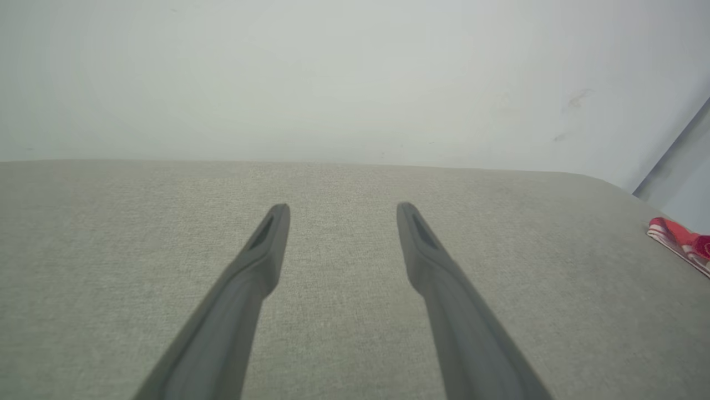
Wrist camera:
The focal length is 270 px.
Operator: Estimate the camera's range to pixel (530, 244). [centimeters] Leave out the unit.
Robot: 28.7
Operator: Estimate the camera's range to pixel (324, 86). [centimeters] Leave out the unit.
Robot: 49.2
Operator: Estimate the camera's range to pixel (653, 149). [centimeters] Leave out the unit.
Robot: 80.9
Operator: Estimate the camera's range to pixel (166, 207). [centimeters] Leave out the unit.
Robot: 25.9
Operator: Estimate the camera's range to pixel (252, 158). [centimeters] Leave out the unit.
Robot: 53.3
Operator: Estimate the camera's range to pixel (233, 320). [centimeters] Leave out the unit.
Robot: 6.3
